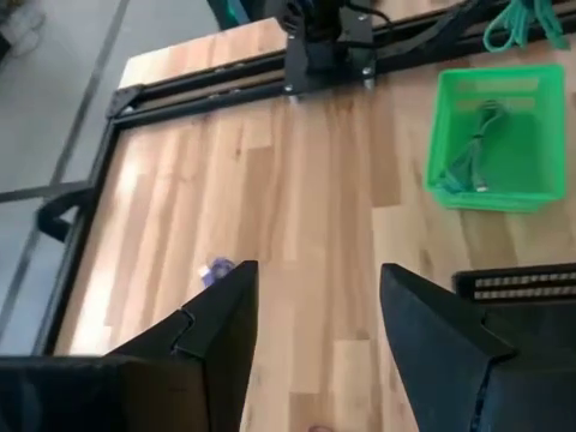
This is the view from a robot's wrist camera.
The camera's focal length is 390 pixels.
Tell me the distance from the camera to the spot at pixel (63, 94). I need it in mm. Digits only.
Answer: 2582
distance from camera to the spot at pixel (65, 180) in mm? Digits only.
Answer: 2135
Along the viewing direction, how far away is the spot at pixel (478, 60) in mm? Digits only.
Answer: 497
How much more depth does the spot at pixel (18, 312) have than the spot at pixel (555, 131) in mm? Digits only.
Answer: 1397
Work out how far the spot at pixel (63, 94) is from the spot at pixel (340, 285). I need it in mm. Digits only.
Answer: 2817
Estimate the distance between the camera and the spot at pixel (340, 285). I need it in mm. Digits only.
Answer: 416
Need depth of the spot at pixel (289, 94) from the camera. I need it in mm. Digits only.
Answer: 544
